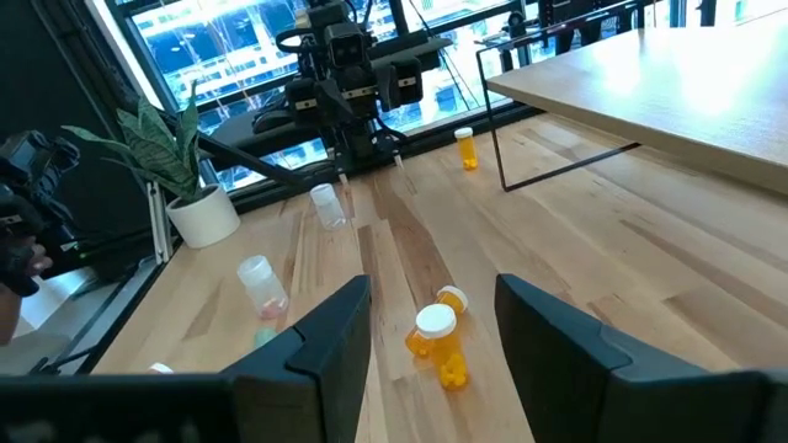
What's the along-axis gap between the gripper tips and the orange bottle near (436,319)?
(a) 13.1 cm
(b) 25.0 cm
a
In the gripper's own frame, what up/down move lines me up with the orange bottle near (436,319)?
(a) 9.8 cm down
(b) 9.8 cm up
a
